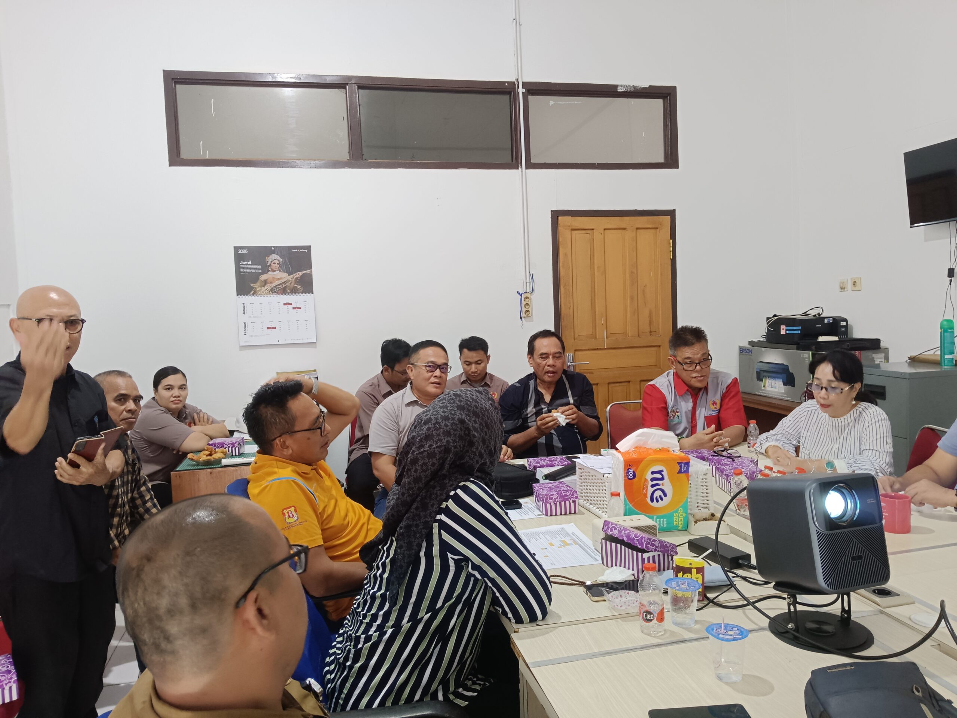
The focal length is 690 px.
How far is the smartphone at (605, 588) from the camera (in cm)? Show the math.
Opposite edges: (585, 592), (638, 588)
Actual span across the line of sight: about 11.5 cm
Span in the image = sqrt((638 - 585)^2 + (592 - 588)^2) = 53 px
Depth = focal length * actual span / span in the image = 690 * 11.5 / 53 = 149.7 cm
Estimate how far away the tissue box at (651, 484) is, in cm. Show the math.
Opposite edges: (661, 448), (661, 531)
Actual span across the line of sight: about 23.2 cm
Span in the image = 531 - 448 = 83 px
Depth = focal length * actual span / span in the image = 690 * 23.2 / 83 = 192.9 cm
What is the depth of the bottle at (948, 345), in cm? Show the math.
Opposite edges: (947, 318), (947, 367)
Actual span across the line of sight: about 24.4 cm
Span in the image = 367 - 318 = 49 px
Depth = focal length * actual span / span in the image = 690 * 24.4 / 49 = 343.6 cm
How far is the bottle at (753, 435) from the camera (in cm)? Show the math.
Opposite edges: (753, 419), (753, 448)
Actual span across the line of sight: about 11.8 cm
Span in the image = 448 - 419 = 29 px
Depth = focal length * actual span / span in the image = 690 * 11.8 / 29 = 280.8 cm
